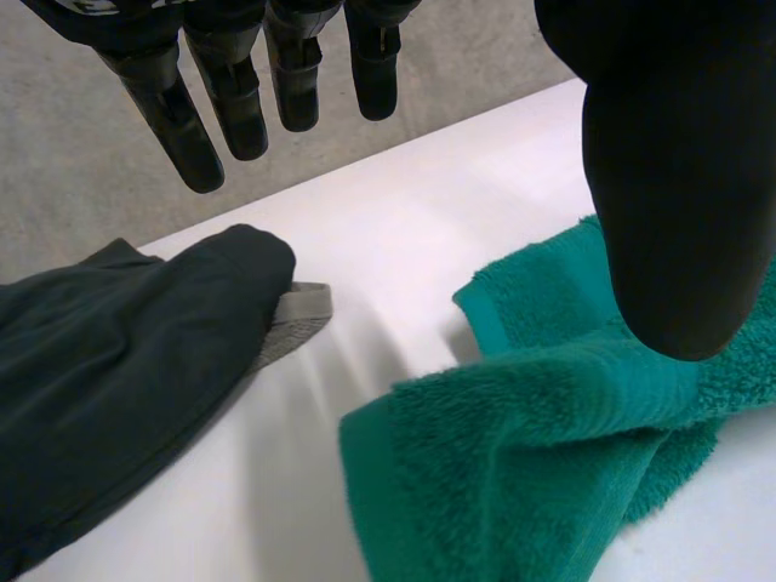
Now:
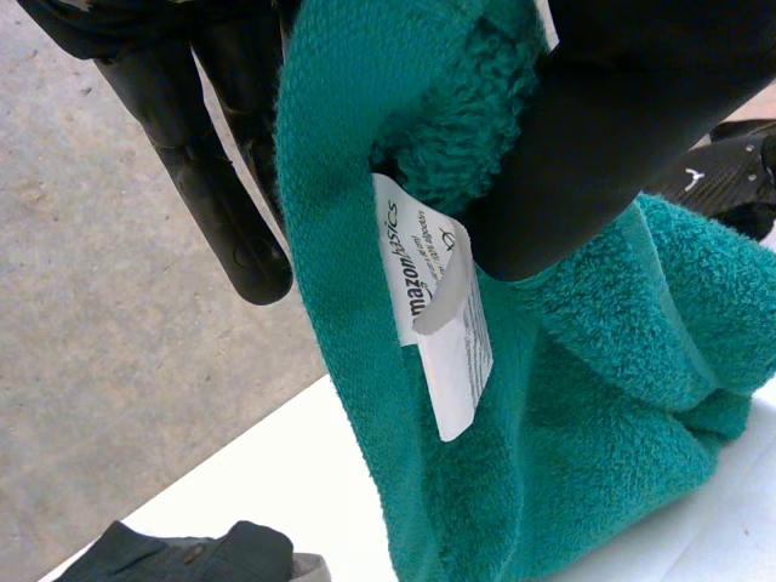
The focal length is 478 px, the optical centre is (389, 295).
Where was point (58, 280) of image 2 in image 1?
out of view
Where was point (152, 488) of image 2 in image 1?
[165, 226]
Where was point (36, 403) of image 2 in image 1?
[45, 88]
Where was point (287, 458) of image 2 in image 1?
[312, 217]
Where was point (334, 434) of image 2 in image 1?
[369, 201]
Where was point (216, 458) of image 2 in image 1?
[236, 213]
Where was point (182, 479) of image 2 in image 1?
[197, 225]
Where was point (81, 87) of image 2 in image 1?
out of view
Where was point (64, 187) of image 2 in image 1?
out of view
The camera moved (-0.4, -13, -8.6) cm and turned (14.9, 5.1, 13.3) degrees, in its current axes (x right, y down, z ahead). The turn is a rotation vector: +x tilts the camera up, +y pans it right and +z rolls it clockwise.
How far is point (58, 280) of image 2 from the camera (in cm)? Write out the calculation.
Match in image 1: out of view, so can't triangulate
Depth ~ 58.1 cm
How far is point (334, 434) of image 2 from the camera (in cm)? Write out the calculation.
Match in image 1: (369, 201)
Lens distortion: small
Without the rotation = (369, 201) rotated by (-14.9, -5.1, -13.3) degrees = (320, 337)
Parallax in y = 337 - 434 = -97 px
Pixels from centre = 337 - 295 = 42 px
Depth = (focal length * move down - pixels from centre * move ahead) / parallax = (478 * (-13) - 42 * (-8.6)) / (-97) = (-6214 - (-361.2)) / (-97) = -5852.8 / (-97) = 60.3 cm
